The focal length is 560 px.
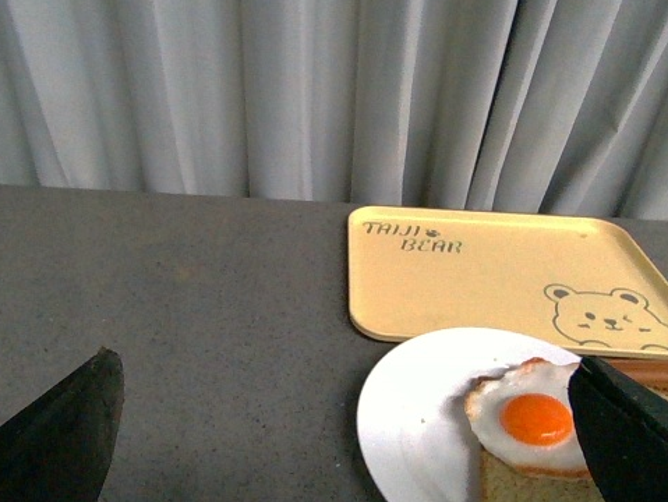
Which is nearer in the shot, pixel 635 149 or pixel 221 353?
pixel 221 353

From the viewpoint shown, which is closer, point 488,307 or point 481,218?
point 488,307

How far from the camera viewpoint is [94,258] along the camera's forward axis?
57.0 cm

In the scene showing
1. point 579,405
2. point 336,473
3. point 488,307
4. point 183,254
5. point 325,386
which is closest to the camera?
point 579,405

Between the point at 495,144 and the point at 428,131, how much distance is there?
7.9cm

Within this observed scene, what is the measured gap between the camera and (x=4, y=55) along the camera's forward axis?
60.7 cm

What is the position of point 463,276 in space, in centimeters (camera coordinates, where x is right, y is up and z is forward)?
(13.0, -2.6, 57.5)

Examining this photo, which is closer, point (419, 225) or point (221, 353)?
point (221, 353)

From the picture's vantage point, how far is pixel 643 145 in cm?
67.8

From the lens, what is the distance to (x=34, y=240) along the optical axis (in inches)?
23.49

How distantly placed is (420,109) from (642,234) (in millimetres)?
297

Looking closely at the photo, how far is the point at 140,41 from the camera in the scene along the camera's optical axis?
0.582 m

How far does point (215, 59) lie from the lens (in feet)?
2.037

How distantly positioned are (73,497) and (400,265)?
518 millimetres

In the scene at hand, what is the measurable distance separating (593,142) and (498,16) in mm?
194

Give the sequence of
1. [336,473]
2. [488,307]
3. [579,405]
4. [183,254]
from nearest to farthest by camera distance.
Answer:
[579,405] → [336,473] → [488,307] → [183,254]

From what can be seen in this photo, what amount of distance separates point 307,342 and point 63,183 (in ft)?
1.400

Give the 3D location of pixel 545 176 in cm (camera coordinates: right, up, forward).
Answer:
(24.6, 8.7, 66.6)

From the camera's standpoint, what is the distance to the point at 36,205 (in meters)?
0.672

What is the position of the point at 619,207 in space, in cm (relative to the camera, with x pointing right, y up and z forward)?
(35.9, 5.5, 72.6)

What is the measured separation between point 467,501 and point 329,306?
21.8cm

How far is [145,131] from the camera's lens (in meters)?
0.647

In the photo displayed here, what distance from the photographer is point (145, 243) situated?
605 millimetres
